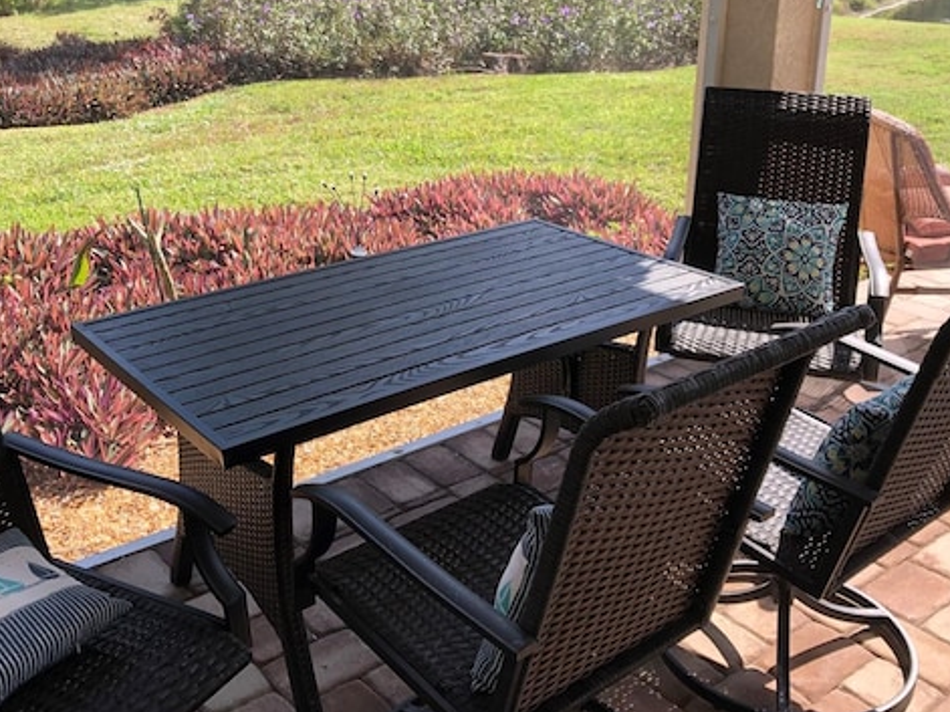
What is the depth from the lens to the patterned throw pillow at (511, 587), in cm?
147.0
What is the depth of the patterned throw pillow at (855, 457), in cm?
181.5
